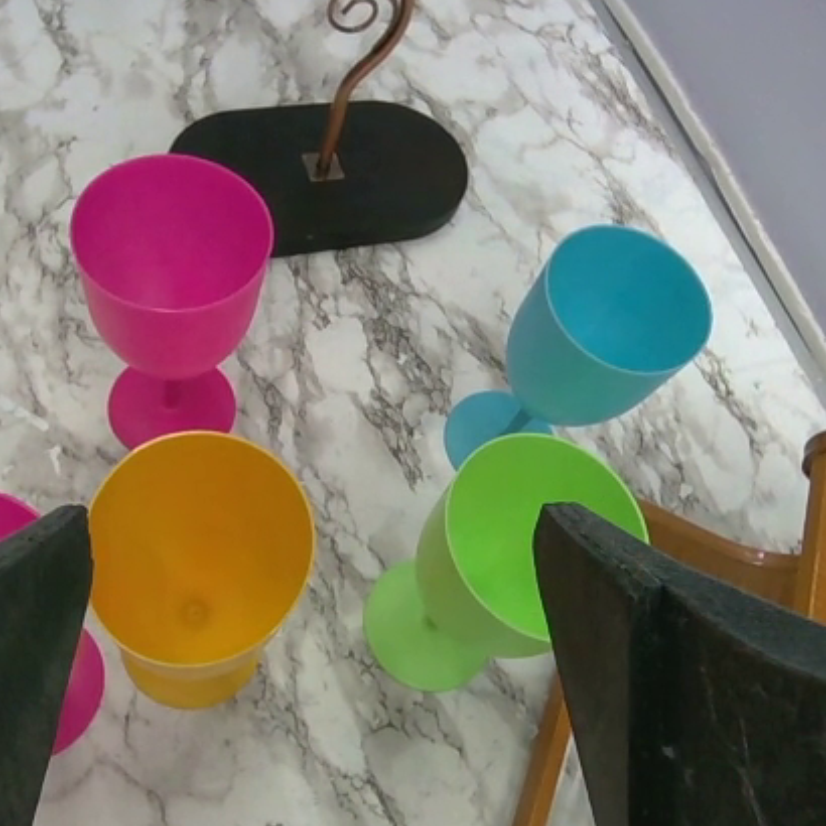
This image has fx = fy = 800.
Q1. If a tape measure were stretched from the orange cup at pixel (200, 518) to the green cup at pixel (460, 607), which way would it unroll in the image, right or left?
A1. Right.

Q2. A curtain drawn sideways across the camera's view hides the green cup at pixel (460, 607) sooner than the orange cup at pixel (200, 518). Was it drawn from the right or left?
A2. Right.

